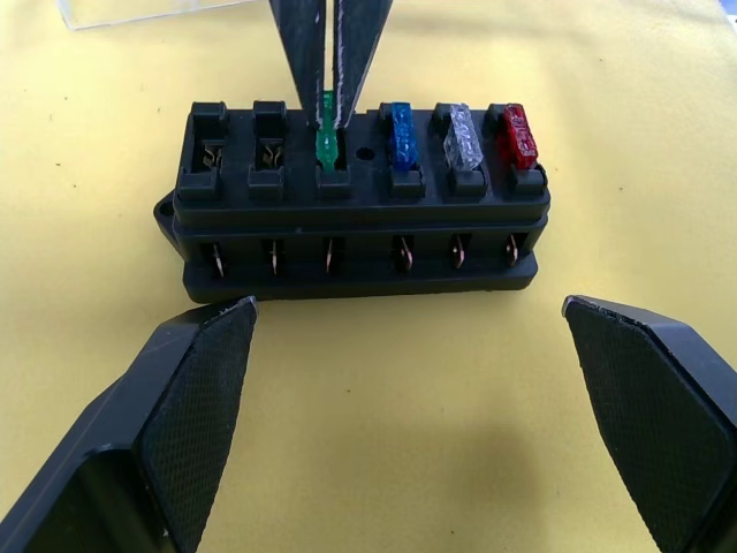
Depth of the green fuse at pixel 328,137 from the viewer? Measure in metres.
0.104
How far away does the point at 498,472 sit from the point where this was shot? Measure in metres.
0.102
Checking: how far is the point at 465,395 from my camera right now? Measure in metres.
0.112
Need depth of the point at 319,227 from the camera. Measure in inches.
4.3
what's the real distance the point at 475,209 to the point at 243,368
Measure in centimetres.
6.4
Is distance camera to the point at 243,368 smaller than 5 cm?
no
